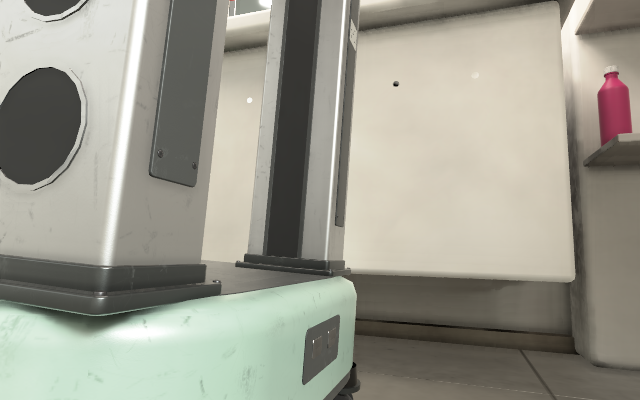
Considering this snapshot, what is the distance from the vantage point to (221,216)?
1079mm

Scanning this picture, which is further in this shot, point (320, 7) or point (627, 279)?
point (627, 279)

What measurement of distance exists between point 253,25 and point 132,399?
40.15 inches

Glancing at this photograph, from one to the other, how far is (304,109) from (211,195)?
61.8 cm

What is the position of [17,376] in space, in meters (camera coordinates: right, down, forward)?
(-0.136, 0.079, 0.179)

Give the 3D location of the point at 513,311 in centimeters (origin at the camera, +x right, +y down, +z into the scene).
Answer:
(64.9, 37.4, 133.9)

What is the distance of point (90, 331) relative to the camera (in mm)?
191

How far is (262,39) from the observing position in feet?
3.566

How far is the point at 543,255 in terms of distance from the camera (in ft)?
2.697

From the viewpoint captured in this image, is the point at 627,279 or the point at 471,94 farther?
the point at 627,279

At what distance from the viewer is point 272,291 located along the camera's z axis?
0.307 meters

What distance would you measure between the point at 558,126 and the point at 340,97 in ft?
1.846

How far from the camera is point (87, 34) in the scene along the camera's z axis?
21.3cm

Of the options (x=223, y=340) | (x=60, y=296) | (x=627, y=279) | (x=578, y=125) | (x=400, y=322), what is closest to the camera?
(x=60, y=296)

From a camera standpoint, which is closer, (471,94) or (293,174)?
(293,174)

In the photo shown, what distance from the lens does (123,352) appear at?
19.3 cm

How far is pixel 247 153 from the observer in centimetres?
107.9

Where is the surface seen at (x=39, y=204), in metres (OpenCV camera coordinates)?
(-0.146, 0.002, 0.208)

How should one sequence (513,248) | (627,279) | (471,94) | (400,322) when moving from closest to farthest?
(513,248) < (471,94) < (627,279) < (400,322)

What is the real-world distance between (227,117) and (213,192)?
8.41 inches

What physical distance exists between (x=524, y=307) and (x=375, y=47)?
3.200 ft

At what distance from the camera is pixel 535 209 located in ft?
2.750

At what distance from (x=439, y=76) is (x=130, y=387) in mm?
919
